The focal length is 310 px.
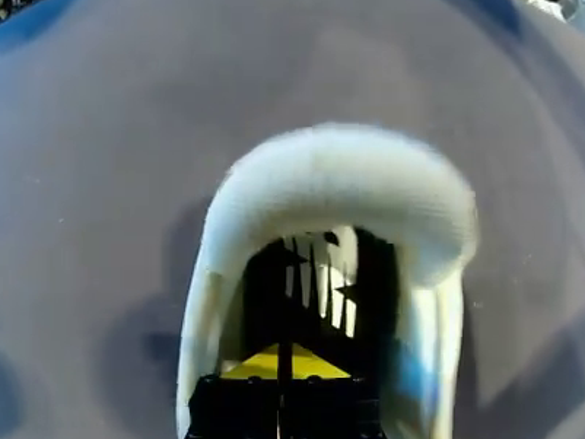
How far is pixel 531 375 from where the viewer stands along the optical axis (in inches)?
6.06

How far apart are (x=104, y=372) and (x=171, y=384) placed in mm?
44

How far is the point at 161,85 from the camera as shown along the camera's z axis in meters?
0.17

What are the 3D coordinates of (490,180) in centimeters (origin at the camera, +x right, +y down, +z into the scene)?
(12.9, -2.6, 17.1)

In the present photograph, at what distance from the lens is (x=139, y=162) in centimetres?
15.8

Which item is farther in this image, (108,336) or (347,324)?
(108,336)

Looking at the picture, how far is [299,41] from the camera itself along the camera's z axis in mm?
175

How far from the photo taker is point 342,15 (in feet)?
0.59

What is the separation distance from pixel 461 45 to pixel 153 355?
29.7 centimetres

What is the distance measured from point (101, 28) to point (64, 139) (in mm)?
96

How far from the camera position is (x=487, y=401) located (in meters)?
0.15

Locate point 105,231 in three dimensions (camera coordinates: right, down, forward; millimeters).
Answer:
(-105, 6, 151)

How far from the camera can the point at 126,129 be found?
0.16 meters

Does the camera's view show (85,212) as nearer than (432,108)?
Yes

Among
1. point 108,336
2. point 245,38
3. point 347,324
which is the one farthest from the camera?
point 245,38

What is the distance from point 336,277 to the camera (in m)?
0.12

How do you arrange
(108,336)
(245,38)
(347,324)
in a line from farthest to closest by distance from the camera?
(245,38) > (108,336) > (347,324)

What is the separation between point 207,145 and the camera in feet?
0.53

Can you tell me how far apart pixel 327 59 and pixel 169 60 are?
0.10 m

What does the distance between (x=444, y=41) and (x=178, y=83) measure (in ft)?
0.63

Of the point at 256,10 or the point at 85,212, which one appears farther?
the point at 256,10

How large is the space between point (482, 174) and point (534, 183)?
55mm

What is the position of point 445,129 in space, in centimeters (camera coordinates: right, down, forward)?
(9.7, -5.8, 17.3)
